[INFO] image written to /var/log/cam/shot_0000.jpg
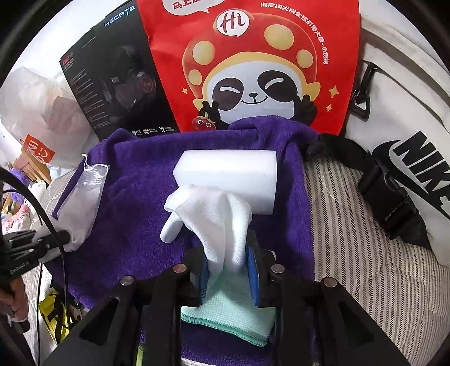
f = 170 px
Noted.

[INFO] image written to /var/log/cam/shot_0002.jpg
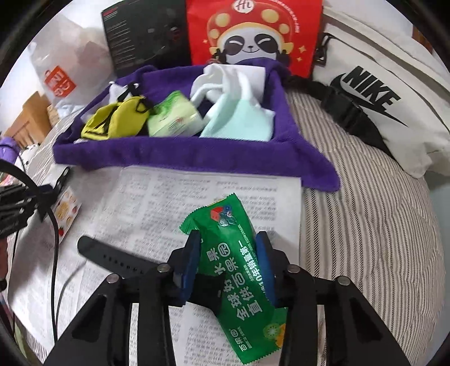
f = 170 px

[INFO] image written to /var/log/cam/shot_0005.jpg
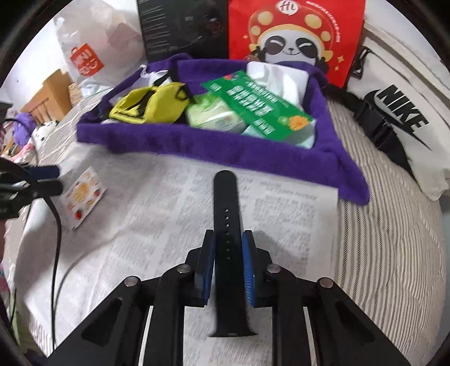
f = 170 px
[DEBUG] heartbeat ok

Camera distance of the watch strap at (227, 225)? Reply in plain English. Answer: The estimated depth of the watch strap at (227, 225) from the camera is 12.7 cm.
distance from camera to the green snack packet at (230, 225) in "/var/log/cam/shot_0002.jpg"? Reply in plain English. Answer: The green snack packet at (230, 225) in "/var/log/cam/shot_0002.jpg" appears at a camera distance of 12.1 cm.
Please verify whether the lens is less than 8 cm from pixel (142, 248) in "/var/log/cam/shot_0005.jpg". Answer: no
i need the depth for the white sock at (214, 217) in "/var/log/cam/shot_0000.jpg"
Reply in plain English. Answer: The camera is separated from the white sock at (214, 217) in "/var/log/cam/shot_0000.jpg" by 9.5 cm.
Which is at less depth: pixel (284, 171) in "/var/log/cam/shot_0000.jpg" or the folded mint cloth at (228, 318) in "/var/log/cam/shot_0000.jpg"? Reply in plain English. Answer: Out of pixel (284, 171) in "/var/log/cam/shot_0000.jpg" and the folded mint cloth at (228, 318) in "/var/log/cam/shot_0000.jpg", closest to the camera is the folded mint cloth at (228, 318) in "/var/log/cam/shot_0000.jpg".
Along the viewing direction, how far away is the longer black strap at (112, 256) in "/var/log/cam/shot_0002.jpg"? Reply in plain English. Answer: The distance from the camera to the longer black strap at (112, 256) in "/var/log/cam/shot_0002.jpg" is 10.6 cm.
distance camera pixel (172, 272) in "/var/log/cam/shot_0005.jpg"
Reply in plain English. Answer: The camera sees pixel (172, 272) in "/var/log/cam/shot_0005.jpg" at a depth of 7.3 cm.
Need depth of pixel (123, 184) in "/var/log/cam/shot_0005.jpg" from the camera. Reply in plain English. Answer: Relative to the camera, pixel (123, 184) in "/var/log/cam/shot_0005.jpg" sits at a depth of 15.1 cm.
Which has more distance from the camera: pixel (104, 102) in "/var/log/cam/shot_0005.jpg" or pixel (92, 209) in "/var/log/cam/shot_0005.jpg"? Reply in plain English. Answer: Of pixel (92, 209) in "/var/log/cam/shot_0005.jpg" and pixel (104, 102) in "/var/log/cam/shot_0005.jpg", the one farther from the camera is pixel (104, 102) in "/var/log/cam/shot_0005.jpg".
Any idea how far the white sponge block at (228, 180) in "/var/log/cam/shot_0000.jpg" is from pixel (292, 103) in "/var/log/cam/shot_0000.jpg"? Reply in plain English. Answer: A straight line from the white sponge block at (228, 180) in "/var/log/cam/shot_0000.jpg" to pixel (292, 103) in "/var/log/cam/shot_0000.jpg" would be 11.8 cm long.
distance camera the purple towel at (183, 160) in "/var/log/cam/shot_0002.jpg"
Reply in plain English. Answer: The estimated depth of the purple towel at (183, 160) in "/var/log/cam/shot_0002.jpg" from the camera is 14.7 cm.
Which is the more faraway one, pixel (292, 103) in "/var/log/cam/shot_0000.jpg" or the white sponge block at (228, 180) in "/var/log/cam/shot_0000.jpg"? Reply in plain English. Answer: When pixel (292, 103) in "/var/log/cam/shot_0000.jpg" and the white sponge block at (228, 180) in "/var/log/cam/shot_0000.jpg" are compared by camera distance, the farther is pixel (292, 103) in "/var/log/cam/shot_0000.jpg".
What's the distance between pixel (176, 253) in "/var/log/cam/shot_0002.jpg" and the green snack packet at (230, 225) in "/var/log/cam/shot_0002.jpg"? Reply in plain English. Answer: In the real scene, pixel (176, 253) in "/var/log/cam/shot_0002.jpg" and the green snack packet at (230, 225) in "/var/log/cam/shot_0002.jpg" are separated by 4.5 cm, point to point.
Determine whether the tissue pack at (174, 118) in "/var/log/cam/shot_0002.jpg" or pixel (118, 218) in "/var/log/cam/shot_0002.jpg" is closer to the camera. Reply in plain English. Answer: Of the tissue pack at (174, 118) in "/var/log/cam/shot_0002.jpg" and pixel (118, 218) in "/var/log/cam/shot_0002.jpg", nearest the camera position is pixel (118, 218) in "/var/log/cam/shot_0002.jpg".
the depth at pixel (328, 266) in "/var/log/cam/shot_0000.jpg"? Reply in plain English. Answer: The camera depth at pixel (328, 266) in "/var/log/cam/shot_0000.jpg" is 12.2 cm.
